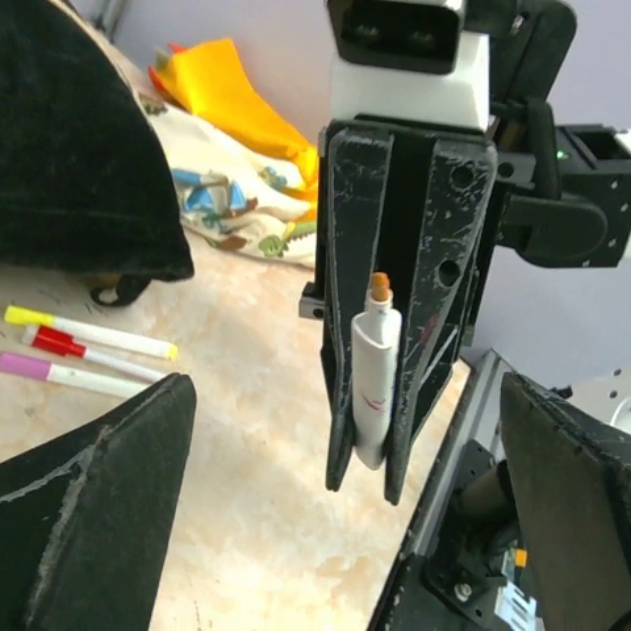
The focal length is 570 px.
[request] Which image direction, left or right, takes a centred tool away from the pink cap @ (17, 364)?
[reply] right
[request] Pushing it toward the image centre, which direction does the pink cap @ (17, 364) go: right or left?
[reply] right
